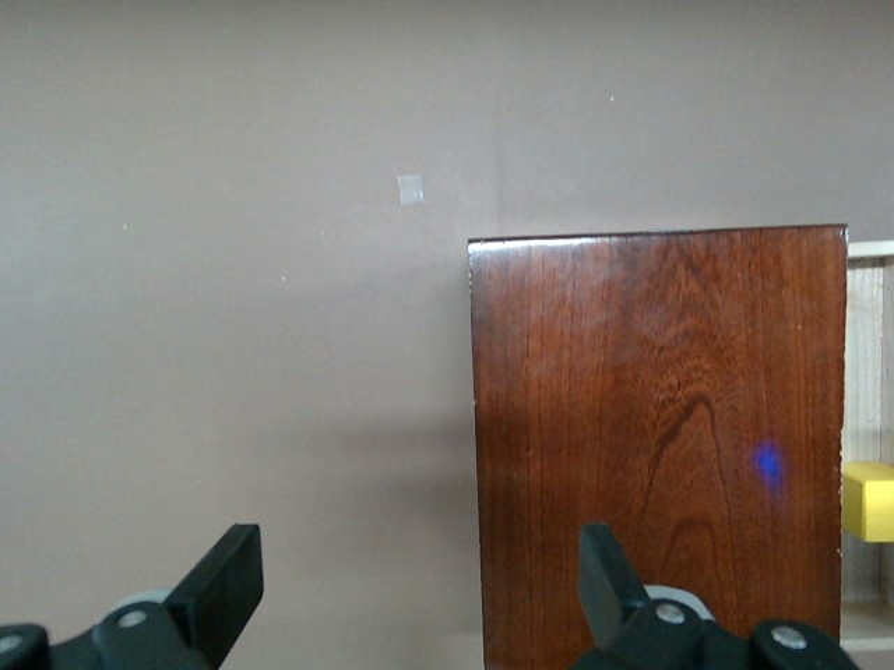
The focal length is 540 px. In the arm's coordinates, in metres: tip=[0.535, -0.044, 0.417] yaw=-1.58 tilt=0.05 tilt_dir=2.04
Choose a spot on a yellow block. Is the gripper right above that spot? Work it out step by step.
Yellow block: pixel (868, 487)
Going straight down, the gripper lands at: (460, 354)
Error right in the image ≈ 0.325 m
Error up in the image ≈ -0.088 m
Image right, in the arm's axes = (cos(yaw), sin(yaw)) = (cos(-1.58), sin(-1.58)) = (-0.009, -1.000)
Image up, in the arm's axes = (-sin(yaw), cos(yaw)) = (1.000, -0.009)
Move = error right × image right + error up × image up = 0.325 × (-0.009, -1.000) + (-0.088) × (1.000, -0.009) = (-0.091, -0.324) m
New position = tip + move = (0.535, -0.044) + (-0.091, -0.324) = (0.444, -0.368) m
Distance to move = √((-0.091)² + (-0.324)²) = 0.337 m
Lined up (within 0.02 m)? 0.337 ≥ 0.02, so no
